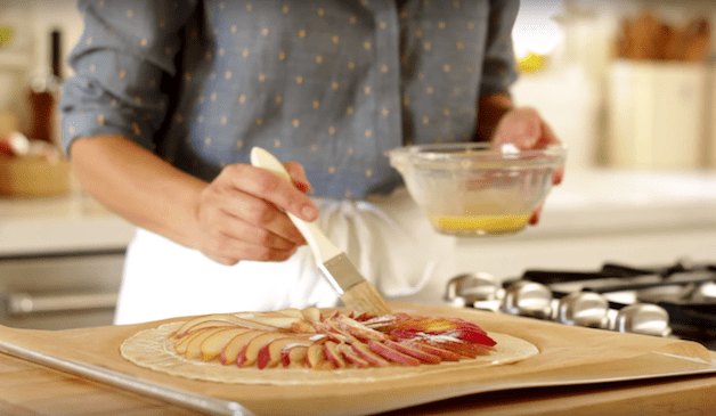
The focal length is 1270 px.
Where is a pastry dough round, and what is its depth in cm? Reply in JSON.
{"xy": [212, 370], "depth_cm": 94.1}
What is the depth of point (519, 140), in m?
1.303
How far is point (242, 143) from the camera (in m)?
1.334
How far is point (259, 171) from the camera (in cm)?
108.4
